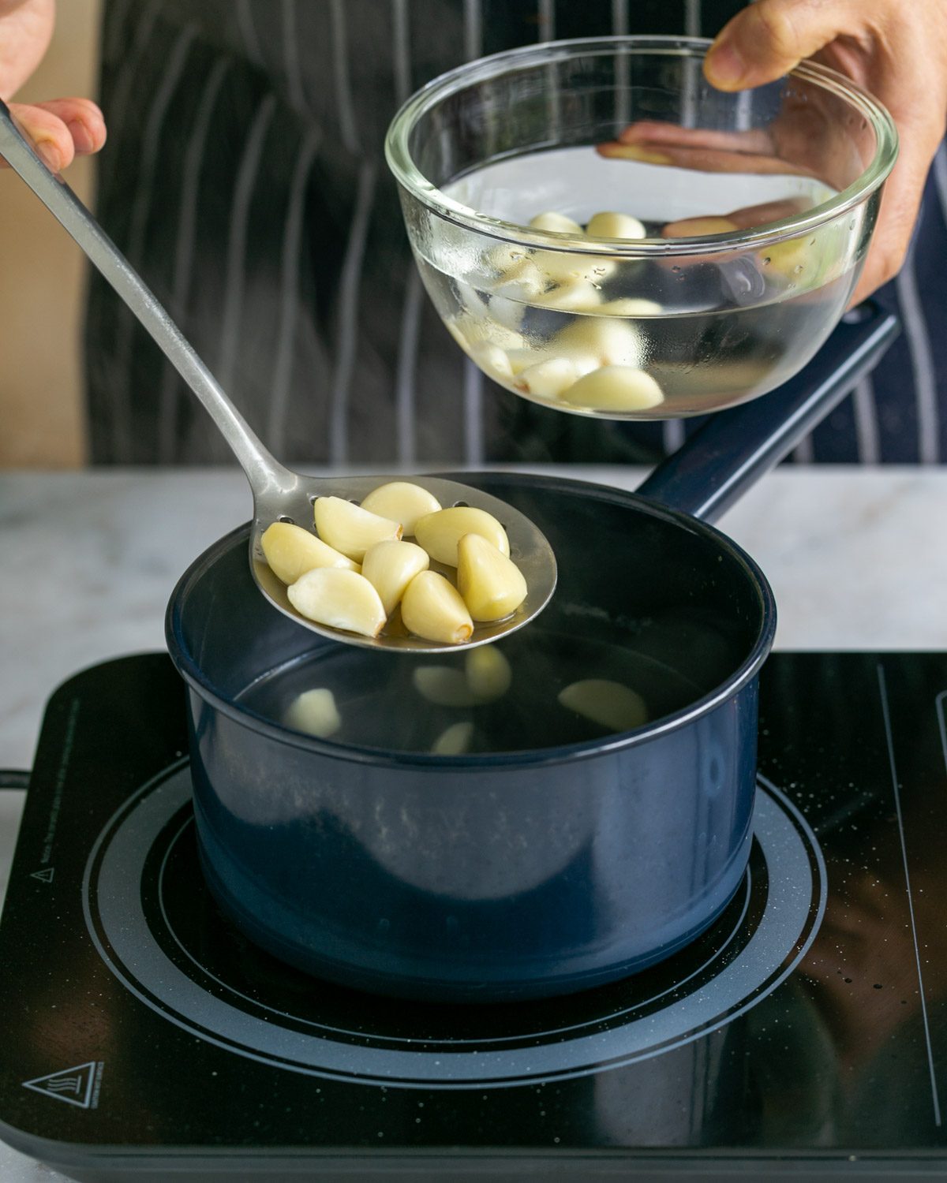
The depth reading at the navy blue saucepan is 53.4 cm.
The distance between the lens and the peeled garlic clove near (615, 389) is 61.3 cm.
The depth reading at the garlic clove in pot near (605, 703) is 65.7 cm.
